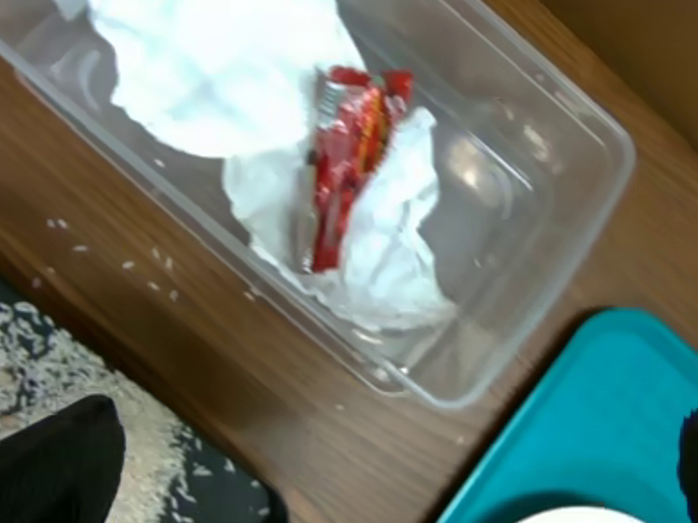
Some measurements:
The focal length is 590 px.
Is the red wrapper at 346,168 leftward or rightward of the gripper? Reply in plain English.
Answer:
Relative to the gripper, the red wrapper at 346,168 is on the left.
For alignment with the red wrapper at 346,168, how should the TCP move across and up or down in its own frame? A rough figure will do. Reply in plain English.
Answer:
To center the red wrapper at 346,168 on the tool axis, the gripper moves 4cm left and 5cm down.
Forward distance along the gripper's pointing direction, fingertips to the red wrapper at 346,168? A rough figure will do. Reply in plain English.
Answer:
The gripper's remaining advance to be level with the red wrapper at 346,168 is 26cm.
